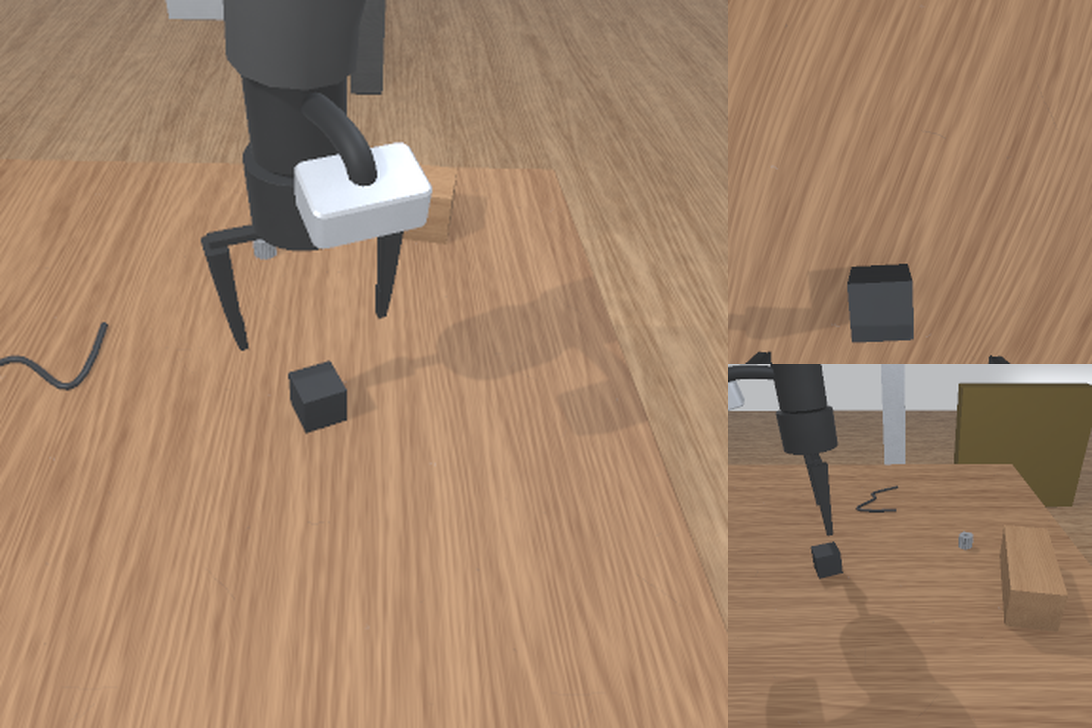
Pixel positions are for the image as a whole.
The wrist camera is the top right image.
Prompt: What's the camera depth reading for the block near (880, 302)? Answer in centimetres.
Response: 20.3

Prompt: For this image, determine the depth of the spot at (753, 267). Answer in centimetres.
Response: 23.1

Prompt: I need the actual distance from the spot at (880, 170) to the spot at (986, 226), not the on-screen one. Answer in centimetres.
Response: 7.5

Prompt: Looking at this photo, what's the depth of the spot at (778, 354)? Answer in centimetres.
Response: 23.5

